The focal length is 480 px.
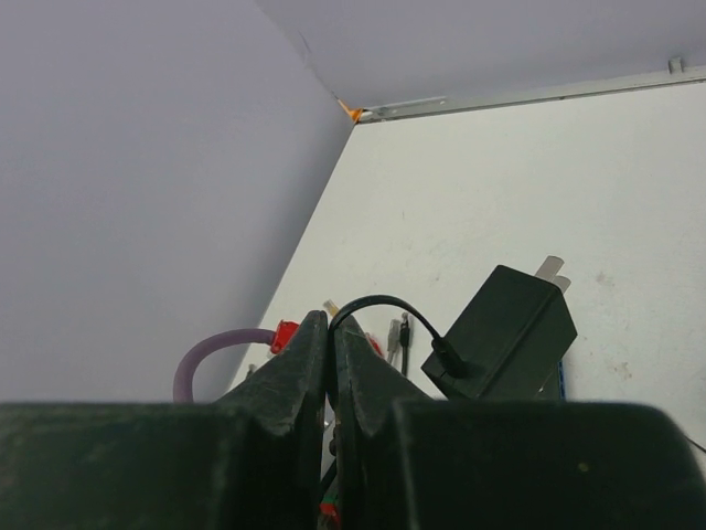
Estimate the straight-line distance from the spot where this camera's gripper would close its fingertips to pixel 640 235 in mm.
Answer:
469

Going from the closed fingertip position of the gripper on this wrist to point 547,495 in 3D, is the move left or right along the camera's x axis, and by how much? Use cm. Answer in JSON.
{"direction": "right", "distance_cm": 1.9}

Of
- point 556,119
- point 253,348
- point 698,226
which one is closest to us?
point 698,226

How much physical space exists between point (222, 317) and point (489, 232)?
44.7 cm

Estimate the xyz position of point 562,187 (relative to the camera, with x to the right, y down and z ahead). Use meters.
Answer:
(0.252, -0.094, 0.583)

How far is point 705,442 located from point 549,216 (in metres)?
0.275

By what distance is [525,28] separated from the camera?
626 mm

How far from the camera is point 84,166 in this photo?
2.007ft

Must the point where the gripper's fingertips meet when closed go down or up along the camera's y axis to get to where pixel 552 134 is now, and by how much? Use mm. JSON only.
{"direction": "up", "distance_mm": 189}

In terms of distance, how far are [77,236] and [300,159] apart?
40.8 cm

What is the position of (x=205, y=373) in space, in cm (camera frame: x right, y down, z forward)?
(-23.9, 17.6, 76.9)

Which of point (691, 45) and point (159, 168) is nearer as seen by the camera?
point (691, 45)

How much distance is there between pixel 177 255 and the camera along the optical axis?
0.719 metres

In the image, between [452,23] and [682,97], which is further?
[452,23]

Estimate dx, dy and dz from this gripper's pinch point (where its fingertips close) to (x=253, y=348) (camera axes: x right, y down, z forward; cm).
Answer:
(-15.4, 11.6, 61.8)

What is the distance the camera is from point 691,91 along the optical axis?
0.548 meters

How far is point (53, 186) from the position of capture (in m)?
0.587

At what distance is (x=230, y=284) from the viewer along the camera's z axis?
31.23 inches

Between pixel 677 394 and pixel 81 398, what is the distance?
0.688m

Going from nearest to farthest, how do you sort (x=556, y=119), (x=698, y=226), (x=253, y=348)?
(x=698, y=226), (x=556, y=119), (x=253, y=348)

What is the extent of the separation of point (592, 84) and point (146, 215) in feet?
2.098

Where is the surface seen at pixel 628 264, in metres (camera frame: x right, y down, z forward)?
(0.281, -0.001, 0.494)

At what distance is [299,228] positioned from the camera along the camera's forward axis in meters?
0.895

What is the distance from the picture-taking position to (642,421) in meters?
0.034

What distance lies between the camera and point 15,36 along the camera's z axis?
1.781 ft

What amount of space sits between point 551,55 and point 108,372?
74.5 cm

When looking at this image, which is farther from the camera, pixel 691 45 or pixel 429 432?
pixel 691 45
